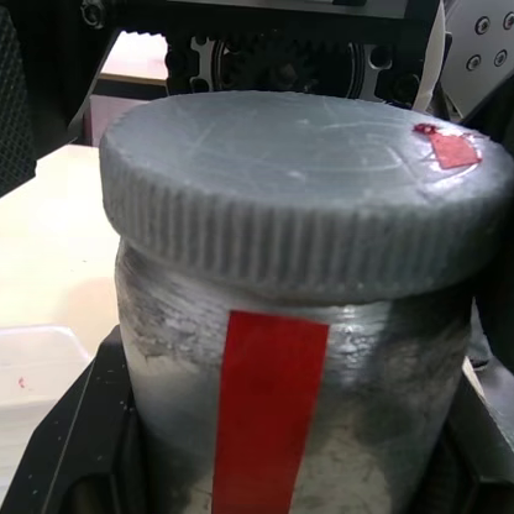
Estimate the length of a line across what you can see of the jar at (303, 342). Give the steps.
Real size ≈ 4.2 cm
Edges: (124, 342), (465, 342)
Apparent size = 465 - 124 = 341 px
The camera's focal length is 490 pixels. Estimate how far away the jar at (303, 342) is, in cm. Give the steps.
Distance = focal length · real size / apparent size = 490 · 4.2 / 341 = 6.0 cm
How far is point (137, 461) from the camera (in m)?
0.07
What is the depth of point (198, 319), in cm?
5.4
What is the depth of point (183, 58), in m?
0.10
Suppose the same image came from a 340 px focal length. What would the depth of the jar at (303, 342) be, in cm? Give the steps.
Distance = focal length · real size / apparent size = 340 · 4.2 / 341 = 4.2 cm
